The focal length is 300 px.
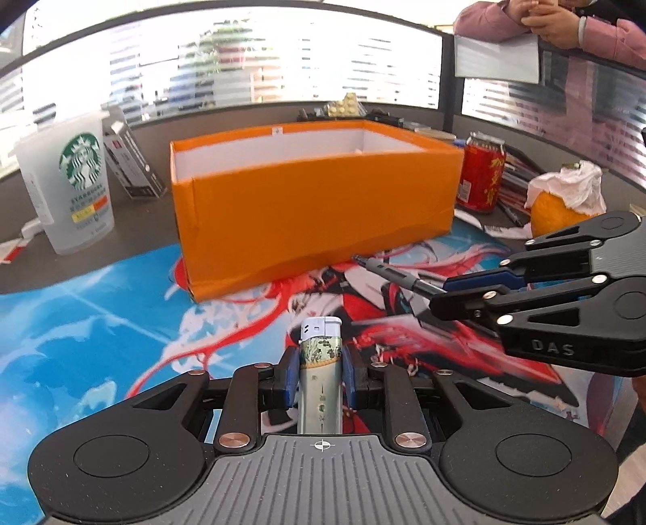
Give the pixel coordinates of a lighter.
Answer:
[321, 351]

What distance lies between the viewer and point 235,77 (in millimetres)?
436

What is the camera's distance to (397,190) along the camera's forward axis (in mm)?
260

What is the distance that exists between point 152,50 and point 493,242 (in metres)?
0.607

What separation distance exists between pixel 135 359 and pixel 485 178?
1.502ft

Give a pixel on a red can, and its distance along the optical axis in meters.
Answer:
(481, 174), 0.367 meters

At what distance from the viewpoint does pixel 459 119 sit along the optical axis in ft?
2.074

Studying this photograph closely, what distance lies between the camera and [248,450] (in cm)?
5.7

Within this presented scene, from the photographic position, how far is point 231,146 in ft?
1.135

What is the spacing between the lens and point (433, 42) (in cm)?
52.6

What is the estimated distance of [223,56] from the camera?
40.2cm

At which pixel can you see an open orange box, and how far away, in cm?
[315,210], 23.3 cm

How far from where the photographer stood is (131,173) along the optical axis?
0.386 meters

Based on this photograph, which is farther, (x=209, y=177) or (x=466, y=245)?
(x=466, y=245)

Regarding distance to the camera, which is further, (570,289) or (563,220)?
(563,220)

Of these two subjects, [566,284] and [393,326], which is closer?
[566,284]

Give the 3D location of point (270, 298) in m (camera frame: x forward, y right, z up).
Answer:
(0.242, -0.044, -0.016)

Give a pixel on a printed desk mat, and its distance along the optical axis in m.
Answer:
(101, 323), 0.206 m

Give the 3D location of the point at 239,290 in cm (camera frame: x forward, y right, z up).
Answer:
(24.3, -7.0, -0.9)

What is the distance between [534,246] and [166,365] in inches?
10.25

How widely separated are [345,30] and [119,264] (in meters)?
0.581
